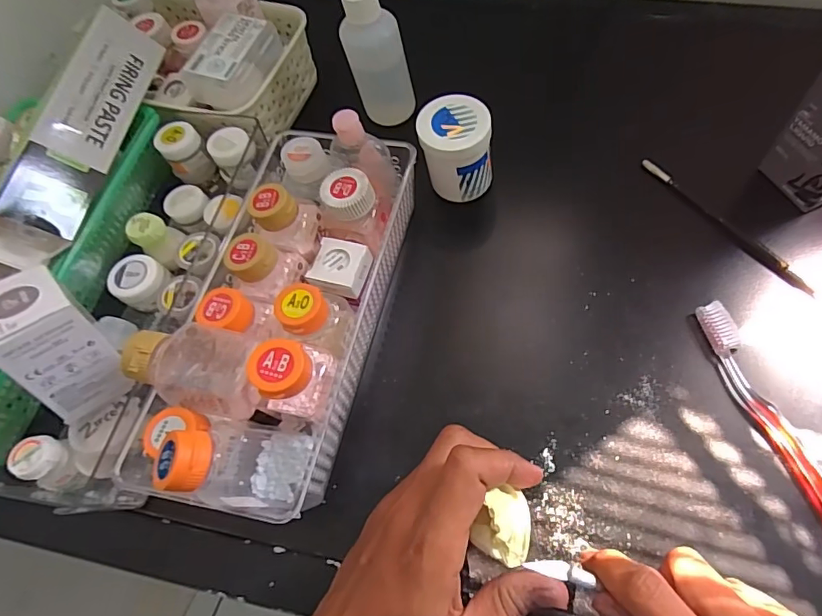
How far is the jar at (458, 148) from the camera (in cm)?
39.8
